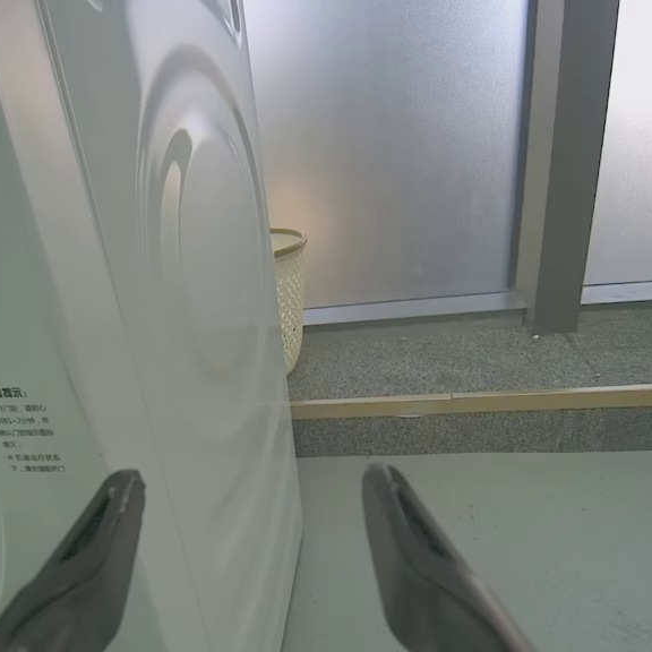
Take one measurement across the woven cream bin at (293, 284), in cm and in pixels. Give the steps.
Actual size ≈ 22.6 cm
Edges: (287, 228), (300, 349)
Size in pixels = √((300 − 287)² + (349 − 228)²) = 122 px
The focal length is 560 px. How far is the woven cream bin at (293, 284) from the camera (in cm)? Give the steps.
Distance = focal length × actual size ÷ size in pixels = 560 × 22.6 ÷ 122 = 103.7 cm
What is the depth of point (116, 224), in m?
0.280
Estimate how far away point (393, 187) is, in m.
1.108
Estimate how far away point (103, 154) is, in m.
0.265
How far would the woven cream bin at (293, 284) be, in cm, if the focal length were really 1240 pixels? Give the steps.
Distance = focal length × actual size ÷ size in pixels = 1240 × 22.6 ÷ 122 = 229.7 cm
